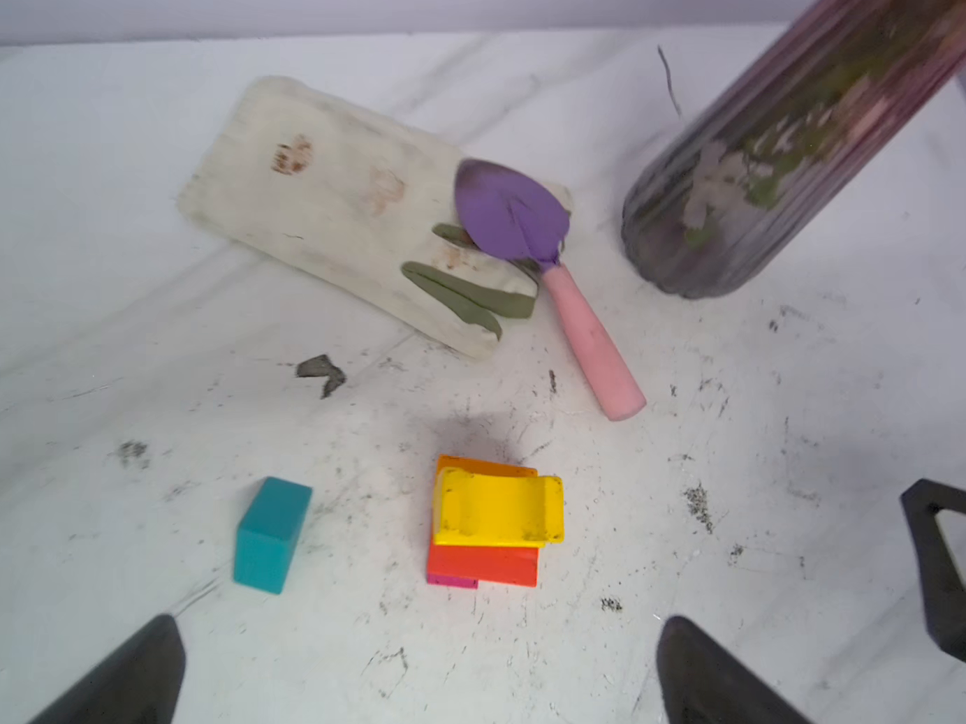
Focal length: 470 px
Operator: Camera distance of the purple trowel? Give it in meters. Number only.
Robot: 0.322
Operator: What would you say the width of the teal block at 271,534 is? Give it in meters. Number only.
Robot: 0.032
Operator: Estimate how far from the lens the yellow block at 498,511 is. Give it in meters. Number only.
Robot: 0.228
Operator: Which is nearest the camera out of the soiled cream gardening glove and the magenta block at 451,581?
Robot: magenta block
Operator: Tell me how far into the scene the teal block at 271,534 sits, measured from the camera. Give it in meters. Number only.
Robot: 0.253
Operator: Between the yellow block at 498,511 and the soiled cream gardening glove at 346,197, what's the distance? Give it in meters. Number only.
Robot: 0.228
